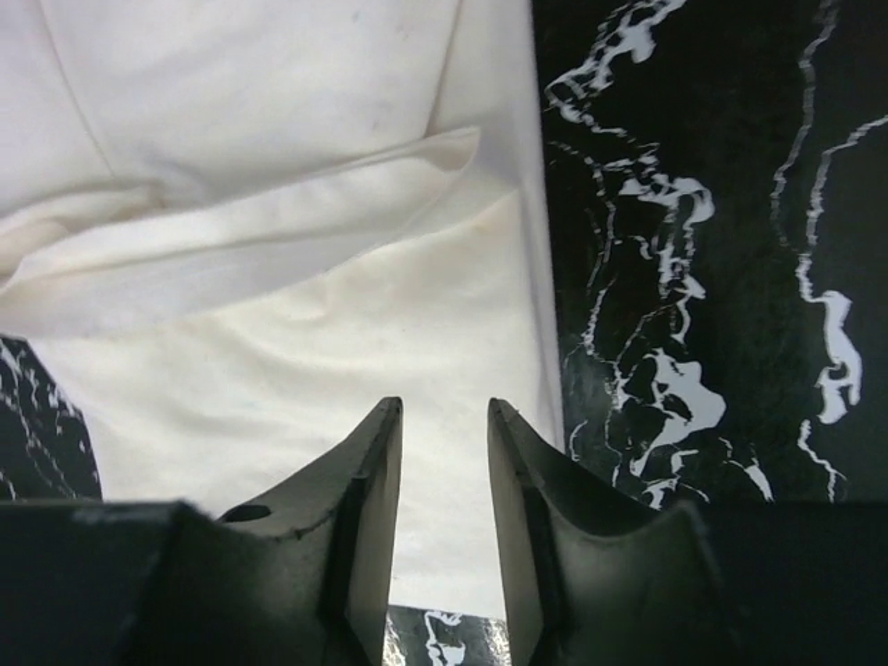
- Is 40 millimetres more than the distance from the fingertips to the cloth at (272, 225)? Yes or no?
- no
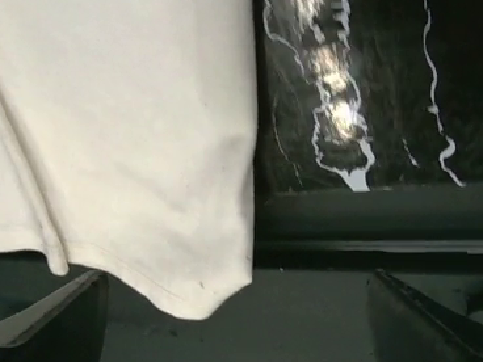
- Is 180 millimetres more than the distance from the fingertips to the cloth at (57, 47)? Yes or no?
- yes
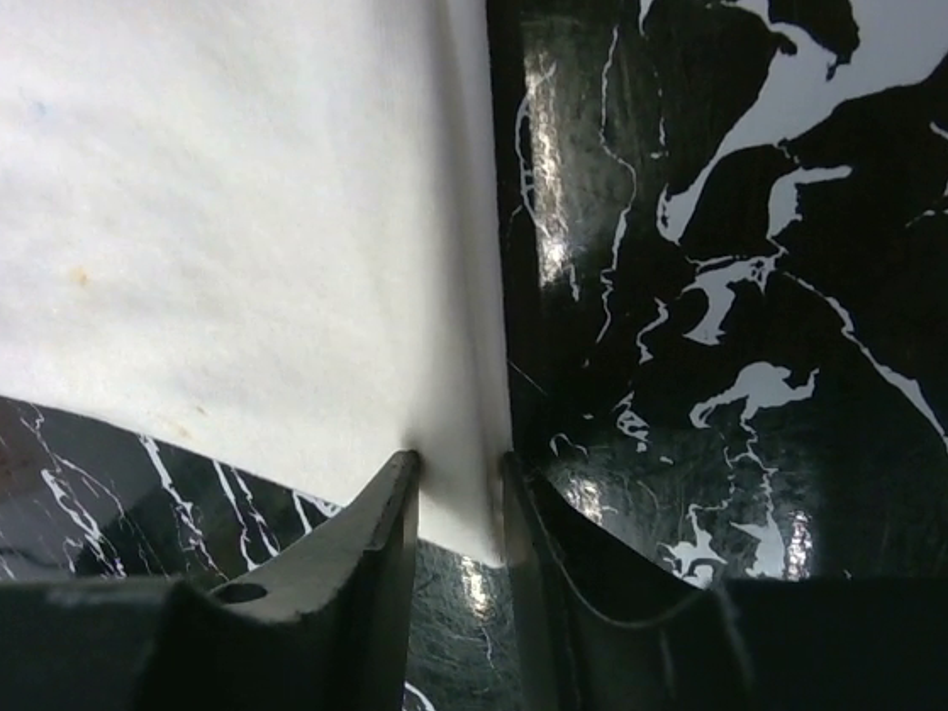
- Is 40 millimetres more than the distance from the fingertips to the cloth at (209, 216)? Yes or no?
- no
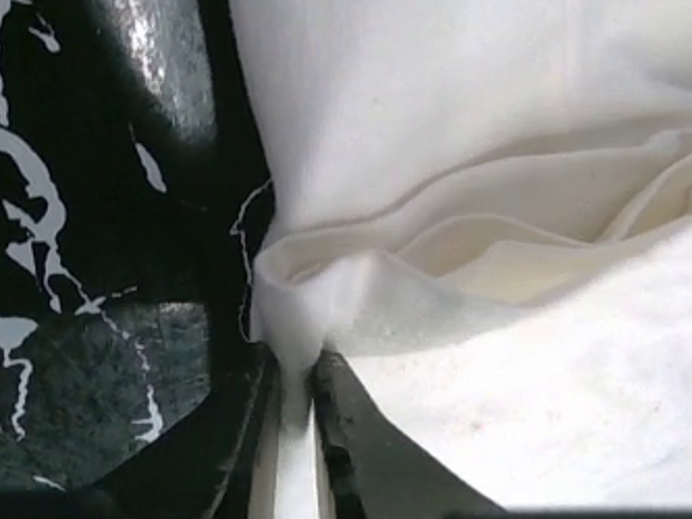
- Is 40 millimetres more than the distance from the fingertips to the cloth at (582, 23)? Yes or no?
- no
